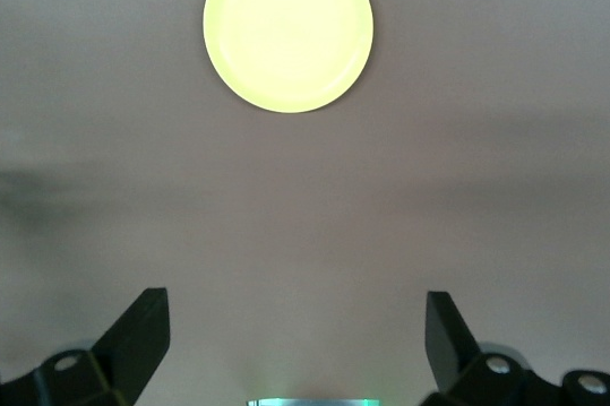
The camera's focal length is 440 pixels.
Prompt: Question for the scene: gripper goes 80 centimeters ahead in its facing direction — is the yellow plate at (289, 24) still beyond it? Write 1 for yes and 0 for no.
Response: 0

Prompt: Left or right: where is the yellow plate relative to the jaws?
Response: Left.

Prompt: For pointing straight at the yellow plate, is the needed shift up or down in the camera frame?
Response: Up.

